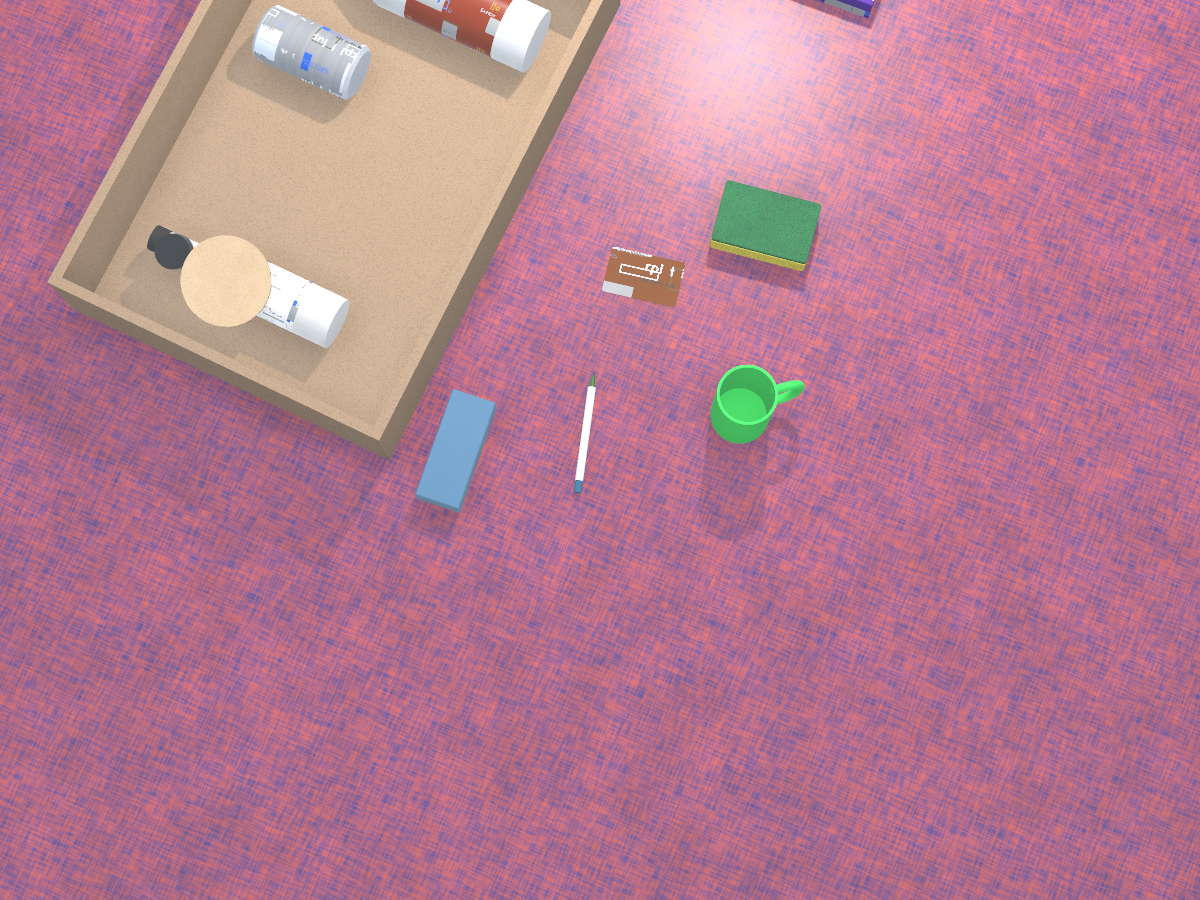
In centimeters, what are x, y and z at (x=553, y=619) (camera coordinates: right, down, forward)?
(-5.1, 18.8, 226.2)

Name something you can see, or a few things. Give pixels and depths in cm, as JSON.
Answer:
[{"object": "mug", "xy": [748, 402], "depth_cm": 230.3}, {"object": "block", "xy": [456, 450], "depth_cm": 226.1}]

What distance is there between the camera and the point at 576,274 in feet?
7.650

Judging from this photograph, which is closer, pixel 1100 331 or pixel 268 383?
pixel 268 383

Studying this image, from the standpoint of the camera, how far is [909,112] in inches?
93.27

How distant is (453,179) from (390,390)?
0.257m

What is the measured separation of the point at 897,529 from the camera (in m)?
2.282

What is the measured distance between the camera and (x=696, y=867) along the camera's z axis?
2.215 m

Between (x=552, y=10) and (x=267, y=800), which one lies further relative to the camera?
(x=552, y=10)

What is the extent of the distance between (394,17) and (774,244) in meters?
0.520

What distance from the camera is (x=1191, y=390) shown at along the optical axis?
2.313m

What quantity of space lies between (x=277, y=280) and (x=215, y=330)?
10.6cm

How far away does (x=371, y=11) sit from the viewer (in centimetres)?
238.3

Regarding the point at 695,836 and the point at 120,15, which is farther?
the point at 120,15

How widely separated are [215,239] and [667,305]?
510 millimetres

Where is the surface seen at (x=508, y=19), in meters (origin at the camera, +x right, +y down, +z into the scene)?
(-0.103, -0.485, 2.303)

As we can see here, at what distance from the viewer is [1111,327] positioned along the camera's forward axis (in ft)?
7.629

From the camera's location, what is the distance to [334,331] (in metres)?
2.290
